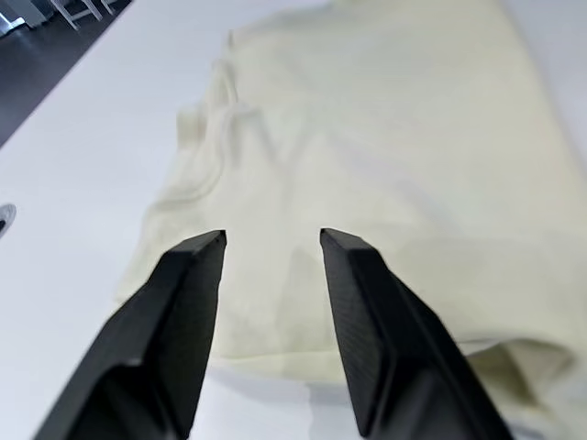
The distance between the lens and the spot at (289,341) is one hundred thirty-eight millimetres.
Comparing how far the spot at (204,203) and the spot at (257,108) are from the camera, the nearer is the spot at (204,203).
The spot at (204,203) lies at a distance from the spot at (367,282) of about one hundred eighty-one millimetres.
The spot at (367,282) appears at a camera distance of sixty-four millimetres.
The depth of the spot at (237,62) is three hundred thirty millimetres.
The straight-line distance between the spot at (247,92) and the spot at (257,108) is forty millimetres.
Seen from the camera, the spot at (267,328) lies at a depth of one hundred forty-one millimetres.
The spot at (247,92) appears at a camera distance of two hundred ninety millimetres.
